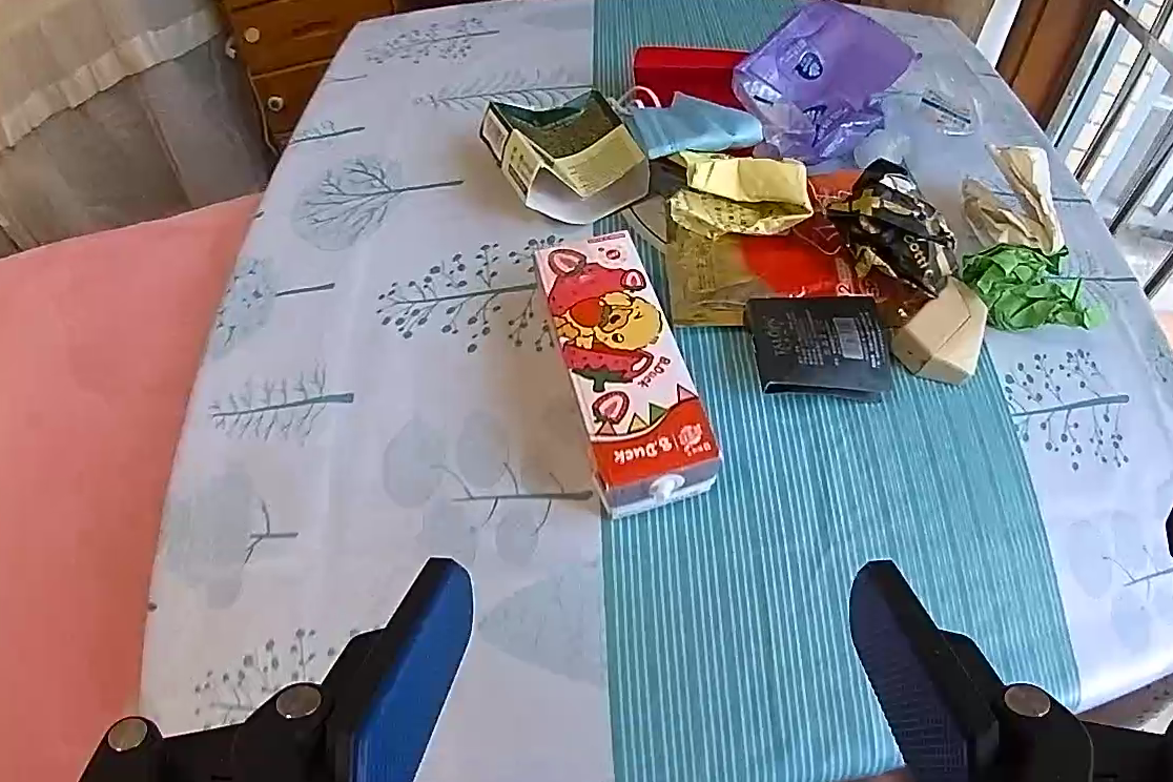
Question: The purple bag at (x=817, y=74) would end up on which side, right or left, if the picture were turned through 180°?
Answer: left

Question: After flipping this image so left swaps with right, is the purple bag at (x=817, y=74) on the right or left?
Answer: left

